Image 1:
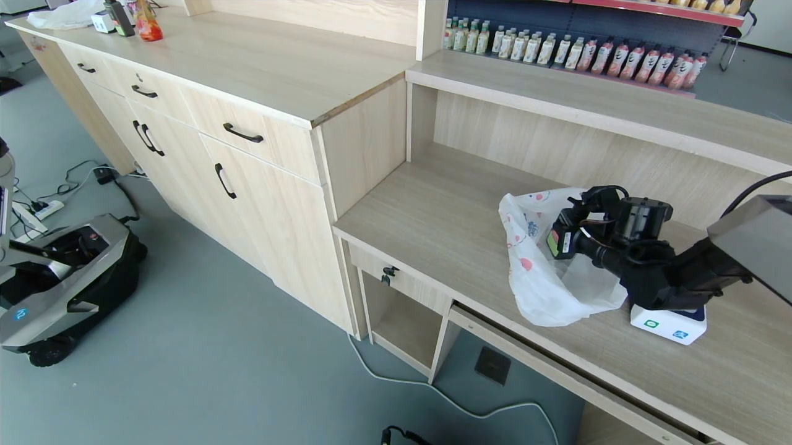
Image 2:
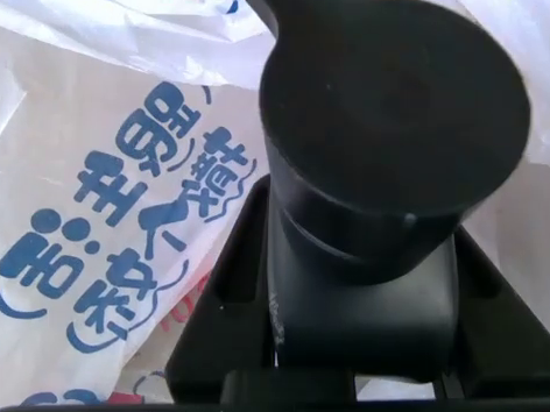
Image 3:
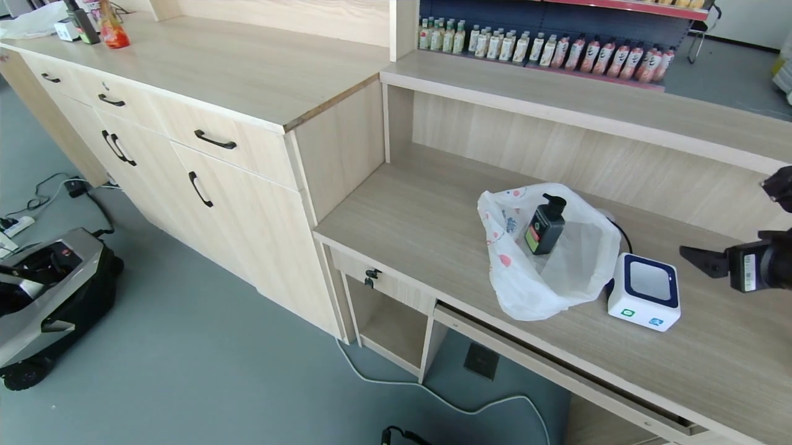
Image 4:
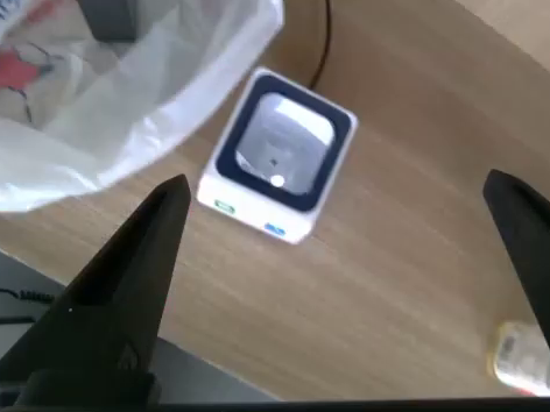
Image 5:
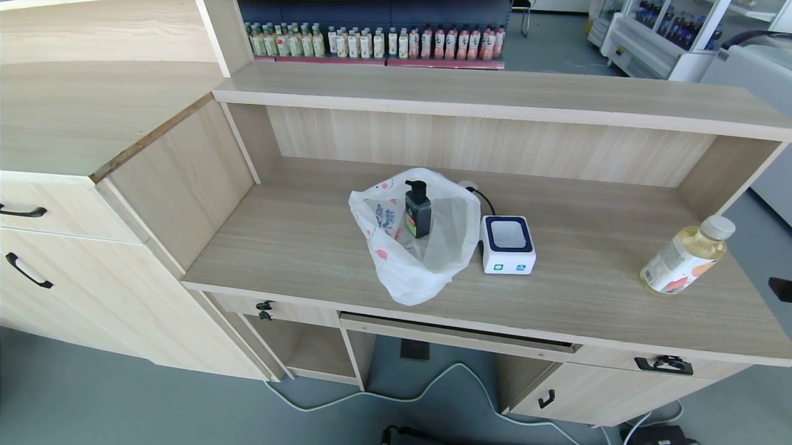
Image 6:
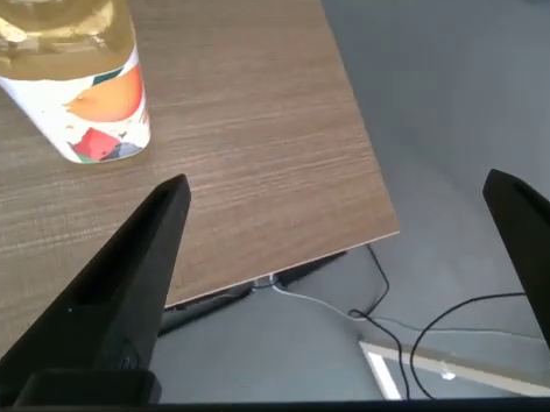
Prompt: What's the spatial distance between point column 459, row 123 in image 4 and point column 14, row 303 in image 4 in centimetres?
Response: 96.9 centimeters

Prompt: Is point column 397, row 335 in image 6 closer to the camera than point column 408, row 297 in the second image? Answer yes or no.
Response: No

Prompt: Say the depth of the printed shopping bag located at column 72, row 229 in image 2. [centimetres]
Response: 14.7 centimeters

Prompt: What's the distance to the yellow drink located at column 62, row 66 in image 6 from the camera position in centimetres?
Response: 15.9 centimeters

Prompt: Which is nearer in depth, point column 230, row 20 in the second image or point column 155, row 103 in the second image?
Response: Point column 230, row 20 in the second image

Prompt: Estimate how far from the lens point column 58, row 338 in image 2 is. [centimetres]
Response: 14.7 centimeters

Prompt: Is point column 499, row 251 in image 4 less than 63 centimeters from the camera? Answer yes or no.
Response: Yes

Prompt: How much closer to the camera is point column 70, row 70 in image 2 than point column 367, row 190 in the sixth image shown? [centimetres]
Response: 19.1 centimeters

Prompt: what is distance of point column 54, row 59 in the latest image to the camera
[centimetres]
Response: 15.7 centimeters

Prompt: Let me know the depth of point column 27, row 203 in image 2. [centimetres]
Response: 14.0 centimeters

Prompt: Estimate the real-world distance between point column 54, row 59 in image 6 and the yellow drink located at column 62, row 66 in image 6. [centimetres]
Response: 0.4 centimeters

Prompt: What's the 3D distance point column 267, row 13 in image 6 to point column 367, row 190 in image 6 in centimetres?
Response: 19.2 centimeters

